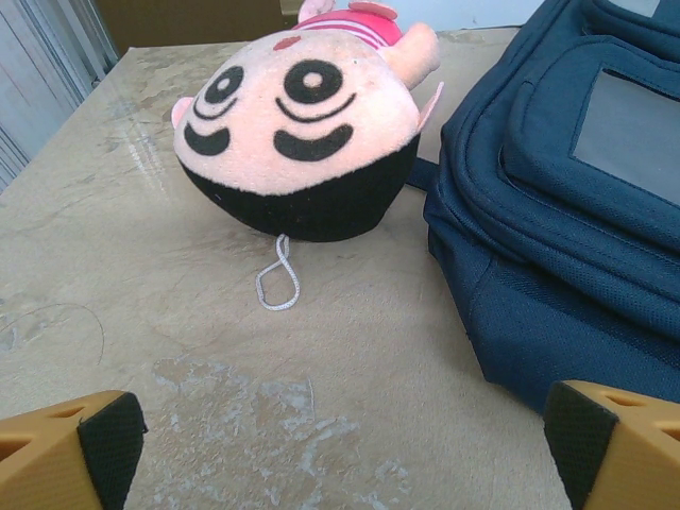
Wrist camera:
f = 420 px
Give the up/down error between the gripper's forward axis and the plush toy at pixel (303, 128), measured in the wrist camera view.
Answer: up: 4.4 cm
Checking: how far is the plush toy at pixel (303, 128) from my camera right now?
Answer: 16.4 cm
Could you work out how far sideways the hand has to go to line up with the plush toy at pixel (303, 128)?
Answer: left: 1.4 cm
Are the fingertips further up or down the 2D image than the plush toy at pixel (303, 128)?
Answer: down
